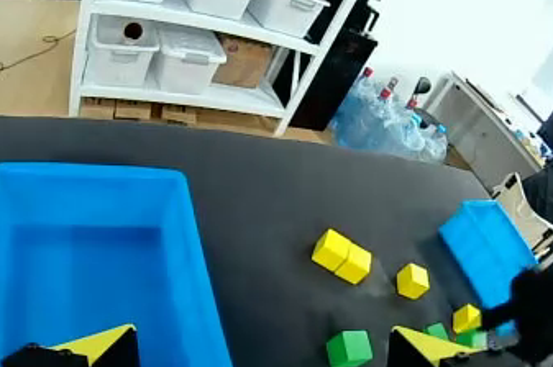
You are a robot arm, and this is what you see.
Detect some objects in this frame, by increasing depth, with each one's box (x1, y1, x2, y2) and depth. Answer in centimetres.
- yellow cube: [335, 242, 372, 285]; 36.9 cm
- yellow cube: [312, 229, 351, 272]; 37.0 cm
- yellow cube: [453, 303, 481, 334]; 38.5 cm
- yellow cube: [395, 264, 430, 300]; 38.9 cm
- large blue plastic tray: [440, 200, 538, 336]; 45.8 cm
- white plastic storage box: [87, 16, 159, 87]; 126.3 cm
- white plastic storage box: [156, 25, 226, 93]; 139.4 cm
- white storage shelf: [80, 67, 286, 120]; 179.5 cm

